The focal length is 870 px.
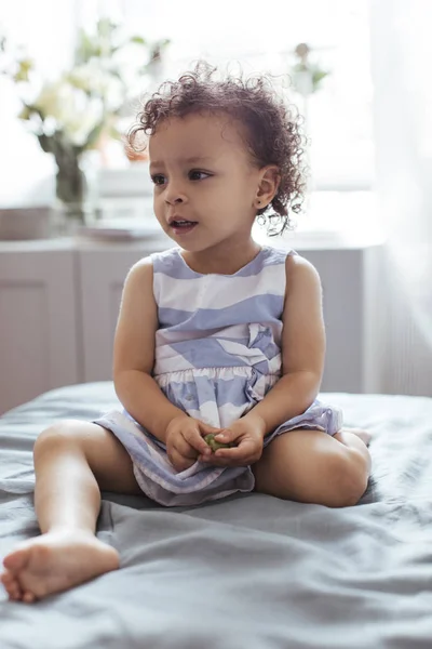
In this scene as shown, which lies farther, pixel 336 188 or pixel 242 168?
pixel 336 188

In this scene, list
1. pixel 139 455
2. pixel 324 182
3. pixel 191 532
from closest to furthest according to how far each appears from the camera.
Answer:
1. pixel 191 532
2. pixel 139 455
3. pixel 324 182

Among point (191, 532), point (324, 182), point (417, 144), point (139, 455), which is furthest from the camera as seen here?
point (324, 182)

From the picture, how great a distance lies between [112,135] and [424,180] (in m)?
0.93

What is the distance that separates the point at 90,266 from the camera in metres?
2.11

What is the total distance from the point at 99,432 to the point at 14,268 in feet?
3.87

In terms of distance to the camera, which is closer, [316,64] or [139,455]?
[139,455]

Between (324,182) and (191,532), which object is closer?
(191,532)

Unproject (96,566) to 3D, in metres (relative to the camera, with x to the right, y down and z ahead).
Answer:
(-0.11, 0.22, 0.80)

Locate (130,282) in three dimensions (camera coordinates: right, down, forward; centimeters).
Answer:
(-12, -6, 124)

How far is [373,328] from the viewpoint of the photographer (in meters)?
2.05

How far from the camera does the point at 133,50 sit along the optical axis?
8.12ft

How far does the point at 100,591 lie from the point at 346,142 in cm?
178

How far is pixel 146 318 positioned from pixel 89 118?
51.8 inches

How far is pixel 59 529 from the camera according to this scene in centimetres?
84

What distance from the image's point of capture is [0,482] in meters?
1.07

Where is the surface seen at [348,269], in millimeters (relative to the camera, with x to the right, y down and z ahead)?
(298, -123, 1958)

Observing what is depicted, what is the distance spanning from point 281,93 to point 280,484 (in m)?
0.59

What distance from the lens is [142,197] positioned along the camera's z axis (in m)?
2.55

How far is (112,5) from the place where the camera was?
97.3 inches

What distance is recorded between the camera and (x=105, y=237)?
2.15m

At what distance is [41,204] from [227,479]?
59.3 inches

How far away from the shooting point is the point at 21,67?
235 cm
